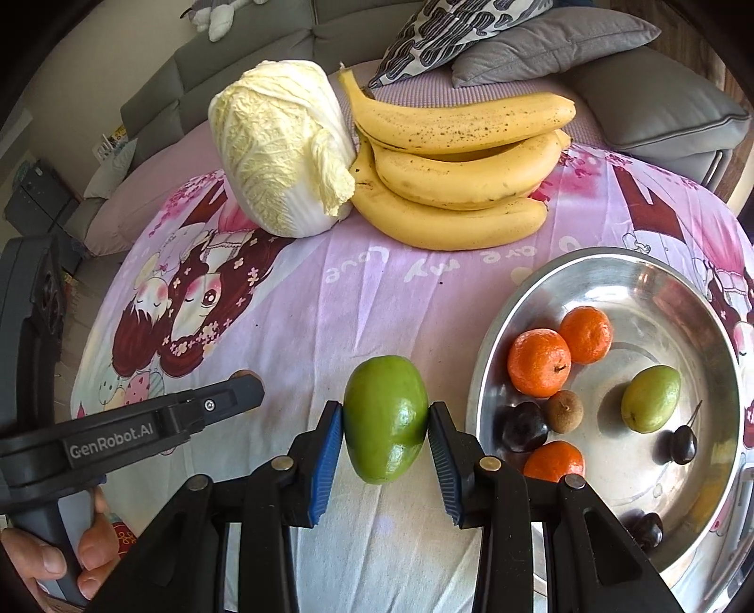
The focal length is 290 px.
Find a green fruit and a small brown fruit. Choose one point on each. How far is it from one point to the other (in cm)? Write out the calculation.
Green fruit: at (386, 405), depth ≈ 10.5 cm
Small brown fruit: at (564, 409), depth ≈ 13.4 cm
Difference across the image ≈ 10.1 cm
Depth difference = 13.4 − 10.5 = 2.9 cm
Straight-line distance = √(difference across the image² + depth difference²) = √(10.1² + 2.9²) = 10.5 cm
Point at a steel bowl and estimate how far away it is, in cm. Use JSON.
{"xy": [582, 277], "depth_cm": 16.1}
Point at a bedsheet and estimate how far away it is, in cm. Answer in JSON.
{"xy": [210, 296], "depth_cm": 26.5}
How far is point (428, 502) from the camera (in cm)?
14.8
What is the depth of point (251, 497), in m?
0.06
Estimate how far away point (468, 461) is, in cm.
7.9
